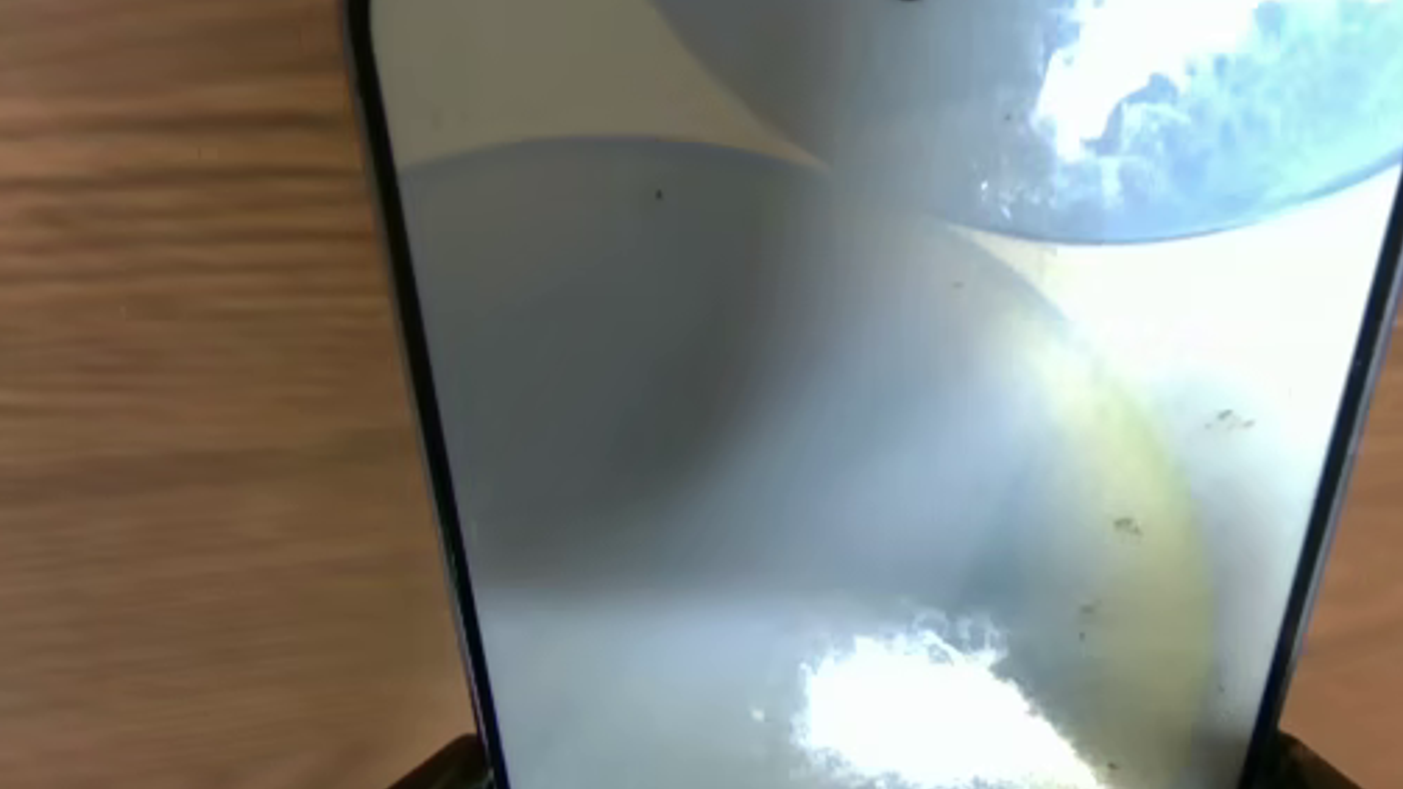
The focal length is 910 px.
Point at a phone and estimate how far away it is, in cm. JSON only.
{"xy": [899, 252], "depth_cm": 7.1}
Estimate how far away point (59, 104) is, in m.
0.169
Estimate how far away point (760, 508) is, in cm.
7.9
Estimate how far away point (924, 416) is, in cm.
7.6
